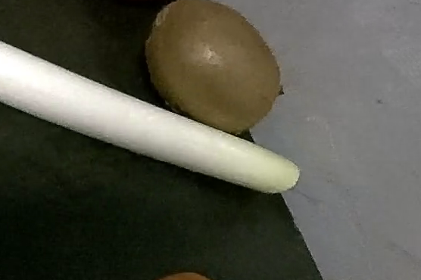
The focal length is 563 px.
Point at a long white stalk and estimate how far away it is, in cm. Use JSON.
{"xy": [20, 64], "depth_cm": 20.3}
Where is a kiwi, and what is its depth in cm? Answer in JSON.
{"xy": [214, 73], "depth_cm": 23.4}
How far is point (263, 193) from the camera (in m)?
0.27
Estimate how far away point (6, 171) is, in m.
0.21
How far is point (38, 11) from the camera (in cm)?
24.6
